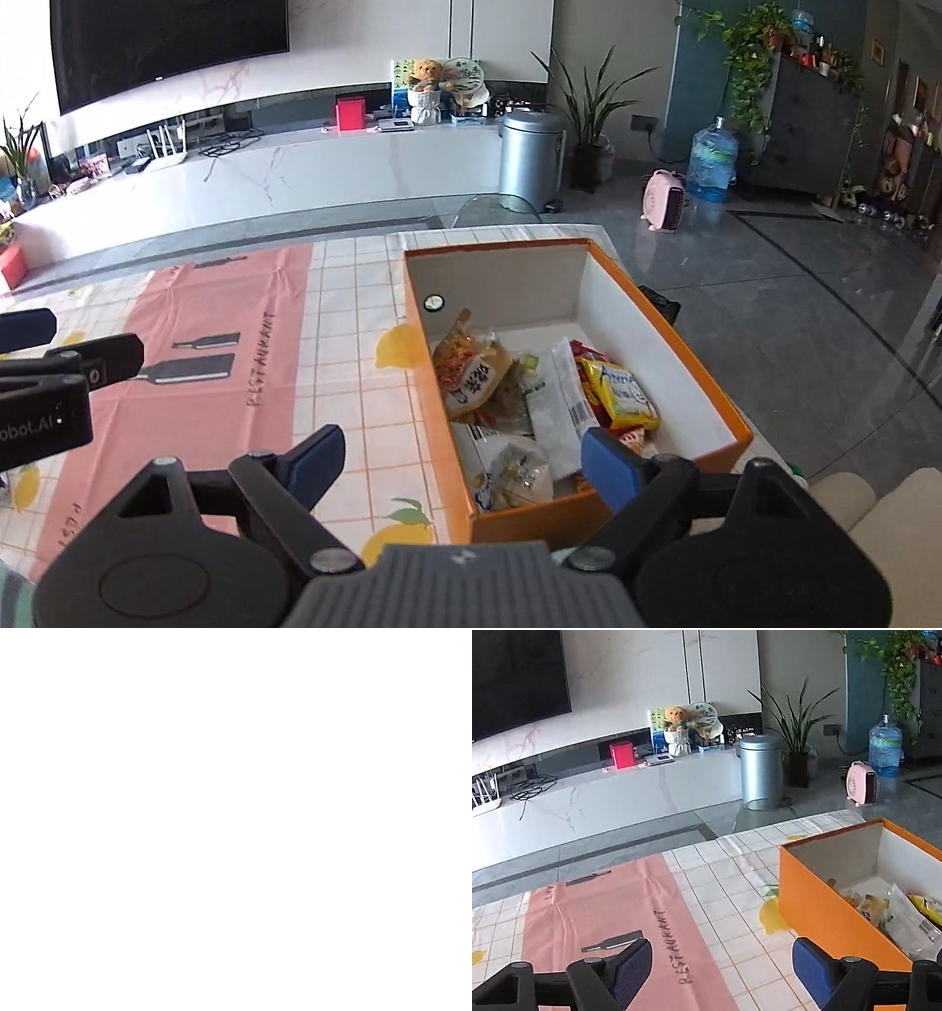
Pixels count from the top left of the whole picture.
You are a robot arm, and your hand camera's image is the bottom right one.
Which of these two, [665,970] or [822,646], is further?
[822,646]

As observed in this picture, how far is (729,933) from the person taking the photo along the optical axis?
1.551 feet

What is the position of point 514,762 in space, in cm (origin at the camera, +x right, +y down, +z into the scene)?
(-114.7, -38.1, 174.6)

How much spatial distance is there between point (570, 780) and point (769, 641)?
154.4 centimetres

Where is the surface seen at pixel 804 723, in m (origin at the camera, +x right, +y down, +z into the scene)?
(0.638, -0.663, 2.107)

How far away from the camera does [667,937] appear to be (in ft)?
1.568

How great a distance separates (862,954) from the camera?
28.7cm

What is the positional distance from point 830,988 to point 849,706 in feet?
8.765

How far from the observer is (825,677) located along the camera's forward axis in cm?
220.4

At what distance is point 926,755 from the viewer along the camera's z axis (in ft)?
7.943

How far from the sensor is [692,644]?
1830 millimetres

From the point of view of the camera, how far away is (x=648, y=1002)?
368 millimetres

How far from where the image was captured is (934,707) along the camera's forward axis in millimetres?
2239

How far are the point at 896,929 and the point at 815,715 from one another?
2209mm

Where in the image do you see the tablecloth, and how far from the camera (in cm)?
(640, 924), 50.7 cm

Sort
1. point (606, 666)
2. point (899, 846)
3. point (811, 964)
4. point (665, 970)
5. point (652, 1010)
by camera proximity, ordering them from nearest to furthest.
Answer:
point (811, 964), point (652, 1010), point (665, 970), point (899, 846), point (606, 666)

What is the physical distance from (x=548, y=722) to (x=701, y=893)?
1.628m
